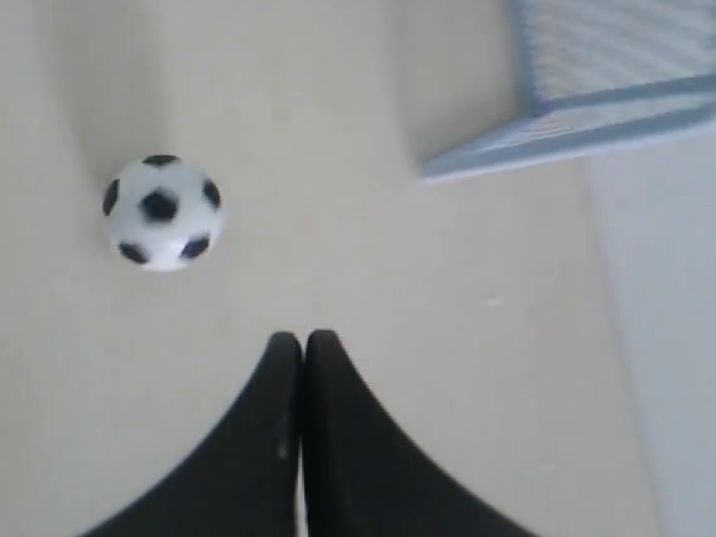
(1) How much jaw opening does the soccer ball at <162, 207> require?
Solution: I'd estimate 37 mm.
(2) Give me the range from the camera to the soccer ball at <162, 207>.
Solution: Maybe 191 mm.
